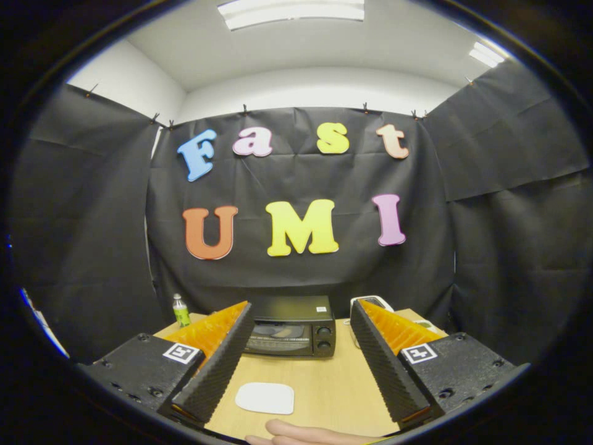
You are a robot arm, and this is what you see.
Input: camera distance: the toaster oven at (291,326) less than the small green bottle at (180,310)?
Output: Yes
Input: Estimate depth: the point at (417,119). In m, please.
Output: 1.100 meters
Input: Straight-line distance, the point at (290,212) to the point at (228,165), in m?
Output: 0.487 meters
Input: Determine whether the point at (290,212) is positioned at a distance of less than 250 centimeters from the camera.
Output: Yes
